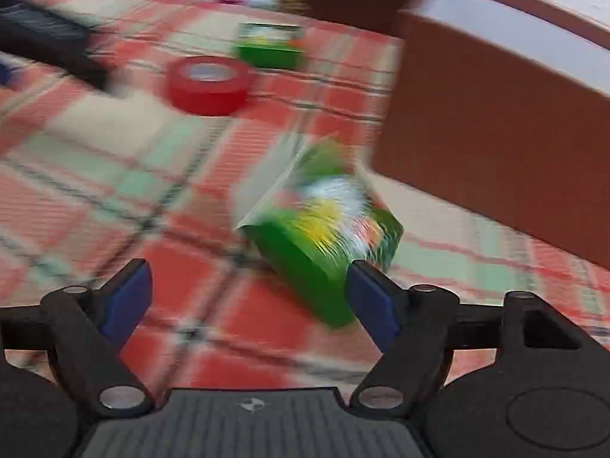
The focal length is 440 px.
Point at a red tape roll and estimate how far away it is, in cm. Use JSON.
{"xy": [210, 85], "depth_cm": 30.6}
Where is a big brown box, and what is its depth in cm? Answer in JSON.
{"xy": [539, 126], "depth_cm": 19.2}
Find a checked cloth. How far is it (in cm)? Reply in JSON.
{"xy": [58, 185], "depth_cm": 22.5}
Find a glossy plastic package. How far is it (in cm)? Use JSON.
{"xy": [332, 231], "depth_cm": 15.5}
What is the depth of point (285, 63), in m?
0.38
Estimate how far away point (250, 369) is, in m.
0.15
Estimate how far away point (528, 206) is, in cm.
22.0
